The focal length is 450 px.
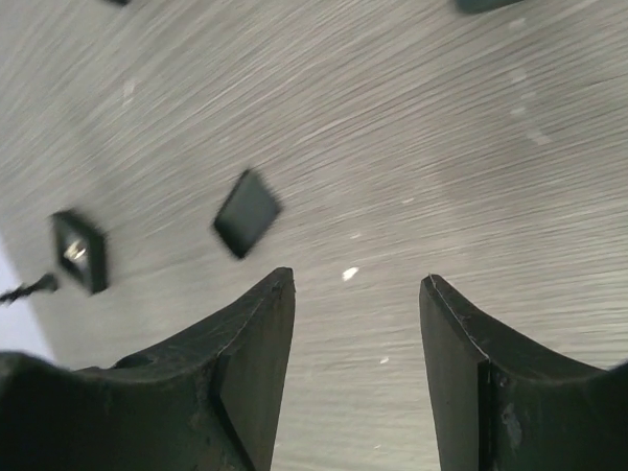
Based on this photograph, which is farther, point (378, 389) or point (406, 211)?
point (378, 389)

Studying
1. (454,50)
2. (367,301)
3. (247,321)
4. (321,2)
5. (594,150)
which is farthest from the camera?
(367,301)

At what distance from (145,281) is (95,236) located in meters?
0.07

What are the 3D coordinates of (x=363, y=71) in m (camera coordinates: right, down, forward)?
(0.027, -0.090, 0.245)

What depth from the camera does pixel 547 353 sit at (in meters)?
0.08

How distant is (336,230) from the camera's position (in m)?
0.29

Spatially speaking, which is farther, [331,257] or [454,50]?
[331,257]

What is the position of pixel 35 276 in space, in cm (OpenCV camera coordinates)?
(-36.5, 5.4, 63.8)

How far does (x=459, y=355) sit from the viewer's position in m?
0.09

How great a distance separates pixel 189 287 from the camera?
1.363 ft

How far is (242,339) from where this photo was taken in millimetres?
91

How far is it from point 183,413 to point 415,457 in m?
0.29

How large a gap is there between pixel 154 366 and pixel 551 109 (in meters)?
0.19

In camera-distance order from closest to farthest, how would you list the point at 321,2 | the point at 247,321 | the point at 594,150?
the point at 247,321, the point at 594,150, the point at 321,2

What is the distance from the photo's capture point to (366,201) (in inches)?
10.58

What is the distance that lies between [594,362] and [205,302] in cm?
30.5

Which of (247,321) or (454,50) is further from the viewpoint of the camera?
(454,50)

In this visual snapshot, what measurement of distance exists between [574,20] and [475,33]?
0.04m

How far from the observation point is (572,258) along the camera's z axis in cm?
20.3

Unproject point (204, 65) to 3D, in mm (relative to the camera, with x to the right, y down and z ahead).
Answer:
(-75, -118, 321)

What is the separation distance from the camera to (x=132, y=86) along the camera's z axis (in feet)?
1.25

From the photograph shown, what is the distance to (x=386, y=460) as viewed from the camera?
1.060 feet

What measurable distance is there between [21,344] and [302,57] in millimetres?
689
